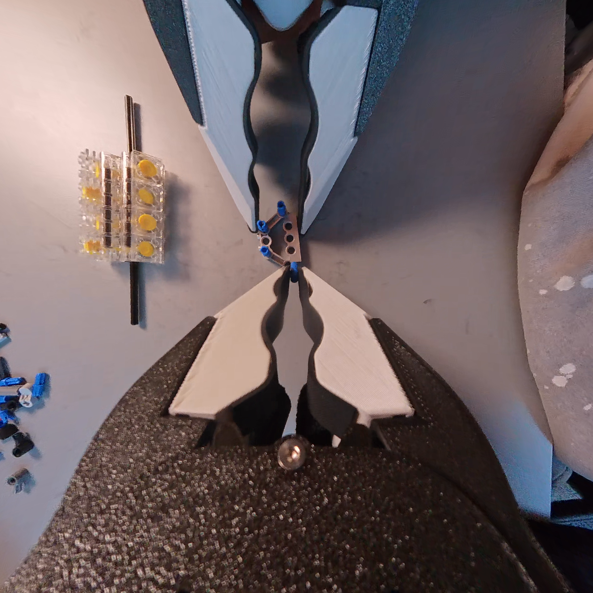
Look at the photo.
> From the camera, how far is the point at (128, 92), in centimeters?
16.8
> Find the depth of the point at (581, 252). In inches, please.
5.4
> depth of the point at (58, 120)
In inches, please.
6.6
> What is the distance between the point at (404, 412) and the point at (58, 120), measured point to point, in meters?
0.263
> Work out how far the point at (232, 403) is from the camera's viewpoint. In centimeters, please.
6.6
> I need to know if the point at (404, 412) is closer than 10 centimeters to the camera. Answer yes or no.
yes
